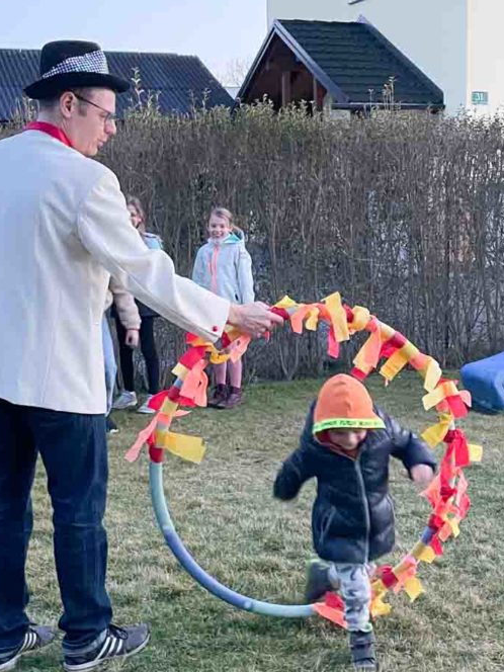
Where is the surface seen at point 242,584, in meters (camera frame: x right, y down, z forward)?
(-0.04, 1.10, 4.22)

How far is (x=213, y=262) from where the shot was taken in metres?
8.21

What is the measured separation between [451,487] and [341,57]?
13.3m

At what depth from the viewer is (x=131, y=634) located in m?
3.59

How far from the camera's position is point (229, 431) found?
739 centimetres

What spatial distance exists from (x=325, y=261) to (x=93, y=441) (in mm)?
6438

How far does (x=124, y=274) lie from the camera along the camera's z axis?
3.17 metres

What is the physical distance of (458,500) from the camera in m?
3.92

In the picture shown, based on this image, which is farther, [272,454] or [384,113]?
[384,113]

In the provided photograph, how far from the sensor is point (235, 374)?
8.35 meters

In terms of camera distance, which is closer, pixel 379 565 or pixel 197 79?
pixel 379 565

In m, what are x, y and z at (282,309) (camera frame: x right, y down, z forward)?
(0.12, -0.10, 3.75)

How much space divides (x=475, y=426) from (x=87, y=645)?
448 centimetres

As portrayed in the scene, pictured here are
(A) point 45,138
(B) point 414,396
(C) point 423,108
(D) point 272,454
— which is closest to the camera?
(A) point 45,138

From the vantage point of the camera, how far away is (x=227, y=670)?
11.3 feet

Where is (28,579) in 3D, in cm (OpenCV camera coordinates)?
(-101, 110, 430)

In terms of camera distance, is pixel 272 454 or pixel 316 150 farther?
pixel 316 150

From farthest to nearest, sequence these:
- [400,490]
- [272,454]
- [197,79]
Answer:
[197,79] → [272,454] → [400,490]

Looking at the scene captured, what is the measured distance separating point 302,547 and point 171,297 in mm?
1975

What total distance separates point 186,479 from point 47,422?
2900 millimetres

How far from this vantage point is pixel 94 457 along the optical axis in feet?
10.8

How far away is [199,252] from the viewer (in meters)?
8.35

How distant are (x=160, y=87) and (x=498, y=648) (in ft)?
62.2
